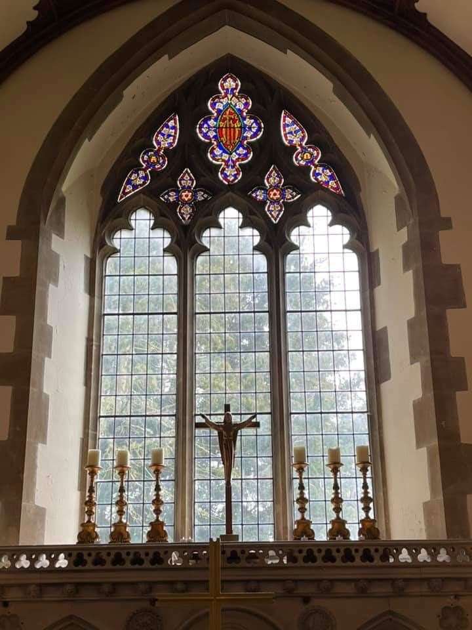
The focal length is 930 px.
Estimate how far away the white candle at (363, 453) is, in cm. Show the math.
Opposite edges: (362, 445), (362, 464)
Actual size ≈ 18.6 cm
Size in pixels = 464 - 445 = 19 px
Distance from the camera = focal length * actual size / size in pixels = 930 * 18.6 / 19 = 910.4 cm
